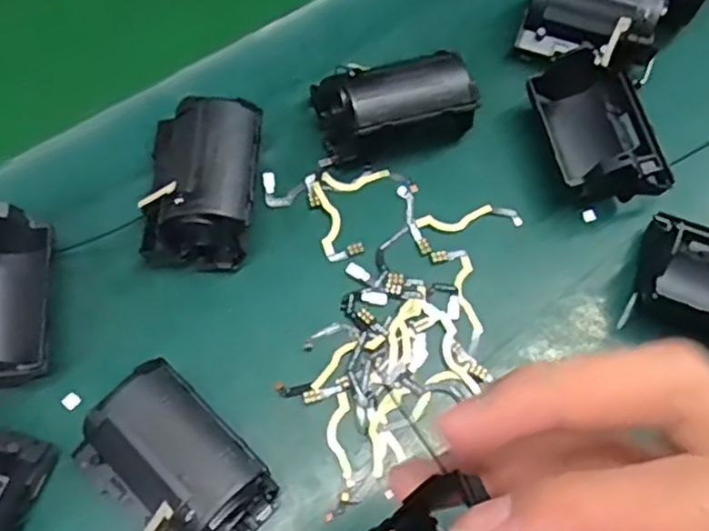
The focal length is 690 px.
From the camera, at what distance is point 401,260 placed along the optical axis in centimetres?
32.4

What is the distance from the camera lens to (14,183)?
0.323 metres

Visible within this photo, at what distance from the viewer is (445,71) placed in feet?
1.056

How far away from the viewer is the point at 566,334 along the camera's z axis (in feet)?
1.031

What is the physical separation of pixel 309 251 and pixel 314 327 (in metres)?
0.037

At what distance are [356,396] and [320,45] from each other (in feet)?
0.621

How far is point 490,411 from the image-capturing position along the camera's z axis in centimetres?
15.4

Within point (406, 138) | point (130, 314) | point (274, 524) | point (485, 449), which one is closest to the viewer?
point (485, 449)

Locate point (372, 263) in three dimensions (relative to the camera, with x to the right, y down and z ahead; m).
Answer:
(0.008, -0.001, 0.322)

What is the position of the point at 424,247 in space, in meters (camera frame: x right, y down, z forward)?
(0.033, -0.008, 0.327)

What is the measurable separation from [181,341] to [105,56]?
0.221 m

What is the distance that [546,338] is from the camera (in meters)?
0.313

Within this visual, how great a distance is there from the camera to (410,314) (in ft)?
1.018

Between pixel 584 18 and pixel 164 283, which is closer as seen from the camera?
pixel 164 283

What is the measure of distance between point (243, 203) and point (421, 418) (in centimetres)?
11.9

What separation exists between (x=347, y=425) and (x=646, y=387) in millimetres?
164

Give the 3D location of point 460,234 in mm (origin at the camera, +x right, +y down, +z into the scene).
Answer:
(51, -15, 331)

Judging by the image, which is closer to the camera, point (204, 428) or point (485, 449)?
point (485, 449)

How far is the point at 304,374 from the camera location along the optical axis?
11.79 inches

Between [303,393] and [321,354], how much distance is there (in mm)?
19

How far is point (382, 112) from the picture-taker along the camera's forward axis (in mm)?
310

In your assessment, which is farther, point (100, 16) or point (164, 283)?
point (100, 16)

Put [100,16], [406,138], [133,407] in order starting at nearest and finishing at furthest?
[133,407] < [406,138] < [100,16]
